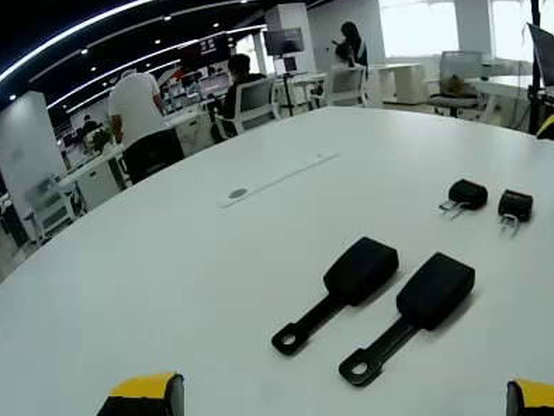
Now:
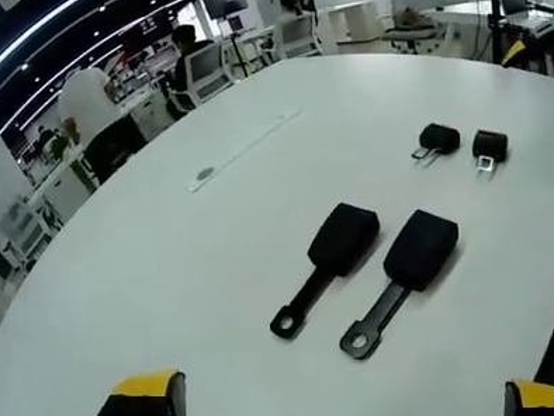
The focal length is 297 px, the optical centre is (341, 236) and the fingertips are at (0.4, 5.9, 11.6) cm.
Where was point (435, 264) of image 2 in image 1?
[447, 307]
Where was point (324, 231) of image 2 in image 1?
[342, 260]
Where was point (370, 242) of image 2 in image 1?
[387, 277]
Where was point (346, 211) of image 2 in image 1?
[368, 245]
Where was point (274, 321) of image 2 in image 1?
[277, 336]
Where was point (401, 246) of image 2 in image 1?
[415, 285]
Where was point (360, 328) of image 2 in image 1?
[363, 356]
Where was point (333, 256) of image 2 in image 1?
[348, 285]
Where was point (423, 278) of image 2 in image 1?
[434, 319]
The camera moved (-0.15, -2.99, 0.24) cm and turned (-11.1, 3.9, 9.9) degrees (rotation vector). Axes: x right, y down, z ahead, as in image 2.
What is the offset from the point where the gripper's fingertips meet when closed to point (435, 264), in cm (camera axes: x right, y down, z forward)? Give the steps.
Same point in image 1: (447, 307)
Lens distortion: small
With the camera's turn undone = (447, 307) rotated by (11.1, -3.9, -9.9) degrees = (428, 231)
Shift in y = 231 − 264 = -33 px
Pixels from centre = 231 − 236 = -5 px
Depth = (focal length × move down − pixels from centre × move ahead) ÷ shift = (297 × (-2.99) − (-5) × 0.24) ÷ (-33) = (-888.03 − (-1.2)) ÷ (-33) = -886.83 ÷ (-33) = 26.9 cm
Right of the camera ≈ 8.9 cm
Down from the camera ≈ 2.6 cm
From the fingertips = (right, down, depth) − fingertips = (8.9, 2.6, 26.9) − (0.4, 5.9, 11.6) = (8.5, -3.3, 15.3) cm
Between the fingers? no
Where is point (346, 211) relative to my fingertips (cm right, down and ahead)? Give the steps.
Same point in image 1: (368, 245)
Lens distortion: small
With the camera's turn undone = (368, 245) rotated by (11.1, -3.9, -9.9) degrees = (344, 184)
Shift in y = 184 − 211 = -27 px
Pixels from centre = 184 − 236 = -52 px
Depth = (focal length × move down − pixels from centre × move ahead) ÷ shift = (297 × (-2.99) − (-52) × 0.24) ÷ (-27) = (-888.03 − (-12.48)) ÷ (-27) = -875.55 ÷ (-27) = 32.4 cm
Right of the camera = (x − centre x) × depth ÷ focal length = (346 − 341) × 32.4 ÷ 297 = 0.5 cm
Down from the camera = (y − centre y) × depth ÷ focal length = (211 − 236) × 32.4 ÷ 297 = -2.7 cm
From the fingertips = (right, down, depth) − fingertips = (0.5, -2.7, 32.4) − (0.4, 5.9, 11.6) = (0.1, -8.6, 20.8) cm
Between the fingers? no
